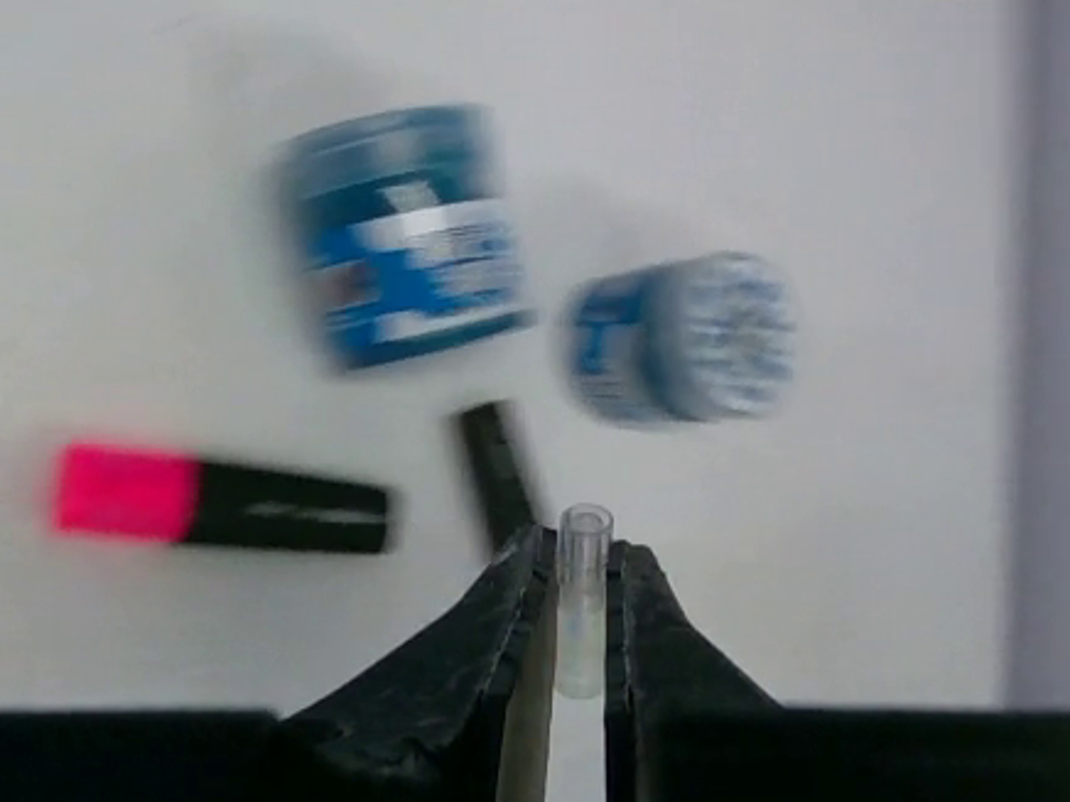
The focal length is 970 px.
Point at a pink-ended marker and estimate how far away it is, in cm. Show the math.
Location: (143, 494)
Opposite edges: (57, 483), (388, 526)
Size in the image = √((388 - 57)² + (526 - 483)²) = 334 px
Real size ≈ 10.2 cm
Depth = focal length × real size / size in the image = 970 × 10.2 / 334 = 29.6 cm
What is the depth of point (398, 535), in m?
0.344
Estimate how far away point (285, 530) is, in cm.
30.1
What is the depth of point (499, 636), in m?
0.100
